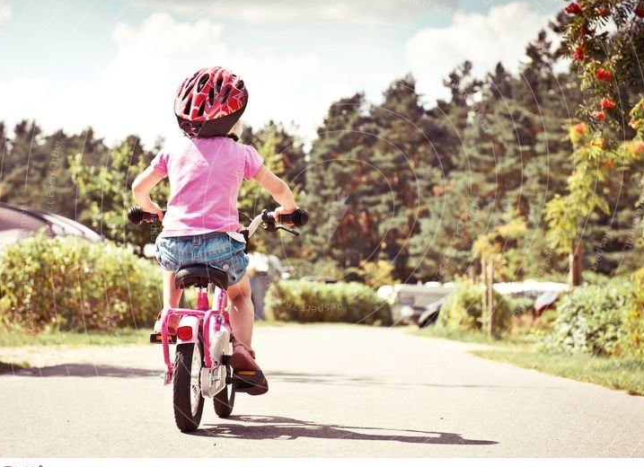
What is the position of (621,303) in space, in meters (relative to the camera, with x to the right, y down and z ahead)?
(3.54, 0.83, 10.58)

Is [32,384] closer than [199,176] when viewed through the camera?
No

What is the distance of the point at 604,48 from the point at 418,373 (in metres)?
3.58

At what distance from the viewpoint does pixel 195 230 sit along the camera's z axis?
4668mm

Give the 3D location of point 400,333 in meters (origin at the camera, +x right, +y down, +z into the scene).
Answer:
(1.69, 2.17, 19.50)

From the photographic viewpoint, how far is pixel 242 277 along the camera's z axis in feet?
16.3

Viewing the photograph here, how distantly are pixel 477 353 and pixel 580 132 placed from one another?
349 centimetres

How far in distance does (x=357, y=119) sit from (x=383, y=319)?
553 inches

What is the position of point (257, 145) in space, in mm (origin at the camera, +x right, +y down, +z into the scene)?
(-1096, -1485, 15330)

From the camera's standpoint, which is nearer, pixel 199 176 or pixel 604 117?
pixel 199 176

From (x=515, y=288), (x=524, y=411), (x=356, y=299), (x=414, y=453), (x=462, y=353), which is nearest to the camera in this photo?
(x=414, y=453)

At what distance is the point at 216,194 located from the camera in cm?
473

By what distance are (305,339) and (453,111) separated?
4092 mm

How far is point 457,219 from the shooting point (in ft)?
99.3

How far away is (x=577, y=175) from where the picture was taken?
14.3 meters

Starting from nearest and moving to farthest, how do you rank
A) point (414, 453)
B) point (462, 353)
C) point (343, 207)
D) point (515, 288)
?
point (414, 453)
point (462, 353)
point (343, 207)
point (515, 288)

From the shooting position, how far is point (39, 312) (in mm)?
12628

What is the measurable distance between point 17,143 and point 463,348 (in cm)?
791

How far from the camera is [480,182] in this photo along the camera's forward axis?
27298 millimetres

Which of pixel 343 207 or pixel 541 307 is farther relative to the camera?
pixel 541 307

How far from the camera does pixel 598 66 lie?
25.2 feet

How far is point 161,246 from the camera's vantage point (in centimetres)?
478

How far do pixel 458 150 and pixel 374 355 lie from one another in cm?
1413
